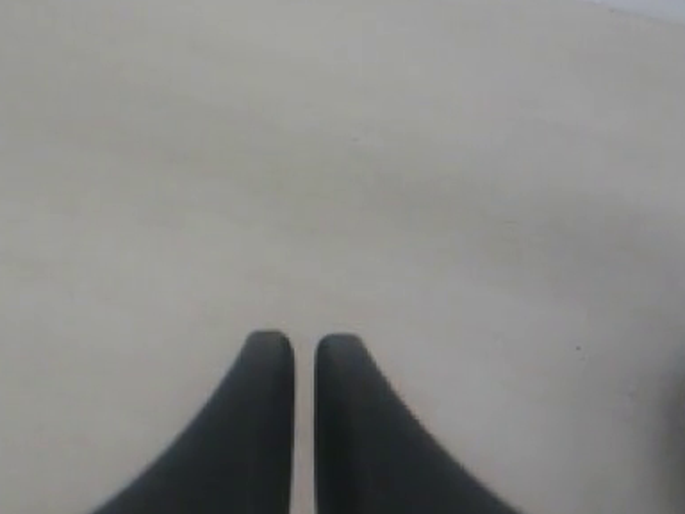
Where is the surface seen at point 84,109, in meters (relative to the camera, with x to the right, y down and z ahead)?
(-0.107, -0.061, 0.360)

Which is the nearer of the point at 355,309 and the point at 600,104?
the point at 355,309

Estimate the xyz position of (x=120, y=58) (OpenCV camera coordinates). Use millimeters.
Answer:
(-102, -91, 394)

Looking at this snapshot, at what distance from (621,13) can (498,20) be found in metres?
0.103

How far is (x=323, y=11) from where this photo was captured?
47.6 cm

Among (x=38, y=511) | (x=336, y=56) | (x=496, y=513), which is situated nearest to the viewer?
(x=496, y=513)

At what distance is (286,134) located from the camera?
38.3 cm

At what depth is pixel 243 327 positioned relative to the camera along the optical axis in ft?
0.972

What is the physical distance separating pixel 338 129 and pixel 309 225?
0.070 m

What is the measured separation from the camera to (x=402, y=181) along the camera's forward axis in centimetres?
37.9

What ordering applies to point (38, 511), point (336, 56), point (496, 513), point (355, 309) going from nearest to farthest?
point (496, 513)
point (38, 511)
point (355, 309)
point (336, 56)

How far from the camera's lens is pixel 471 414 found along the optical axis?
0.966ft

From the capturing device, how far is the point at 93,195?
1.065 ft

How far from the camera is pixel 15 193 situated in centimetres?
31.5

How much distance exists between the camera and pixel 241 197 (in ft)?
1.132

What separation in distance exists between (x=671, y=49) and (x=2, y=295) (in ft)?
1.425

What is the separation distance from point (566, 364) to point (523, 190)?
0.101 meters

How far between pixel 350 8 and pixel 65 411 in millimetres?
306

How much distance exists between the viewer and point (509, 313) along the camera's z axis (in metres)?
0.335

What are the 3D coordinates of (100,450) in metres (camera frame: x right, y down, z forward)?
(-0.068, 0.054, 0.250)

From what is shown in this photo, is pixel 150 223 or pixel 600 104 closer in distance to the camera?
pixel 150 223

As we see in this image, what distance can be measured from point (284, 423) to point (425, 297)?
238 mm
